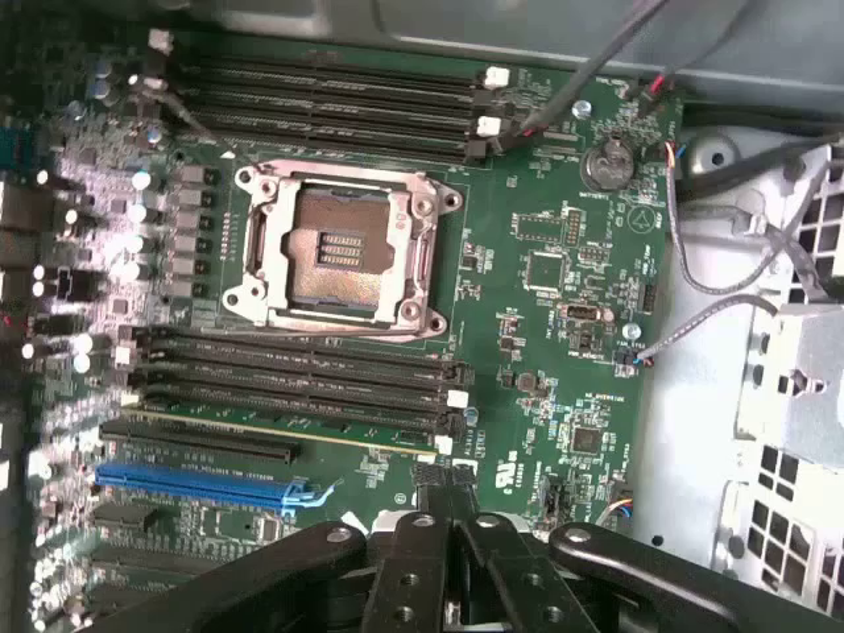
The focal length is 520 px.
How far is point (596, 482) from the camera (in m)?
0.245
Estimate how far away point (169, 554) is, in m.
0.244
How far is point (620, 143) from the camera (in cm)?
24.1
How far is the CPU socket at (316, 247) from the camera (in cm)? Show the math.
Physical size ≈ 8.7 cm
Edge pixels: (245, 240), (431, 260)
Apparent size = √((431 - 245)² + (260 - 240)²) = 187 px
Distance = focal length × physical size / apparent size = 520 × 8.7 / 187 = 24.2 cm
